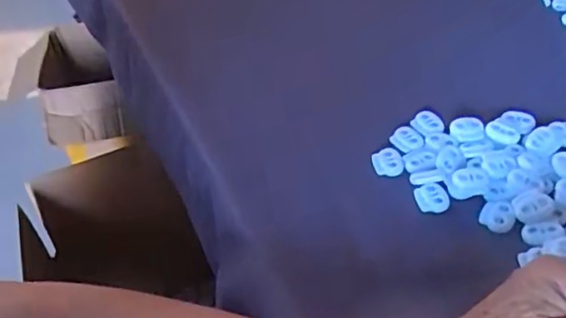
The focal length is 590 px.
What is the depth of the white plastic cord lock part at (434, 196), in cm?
36.6
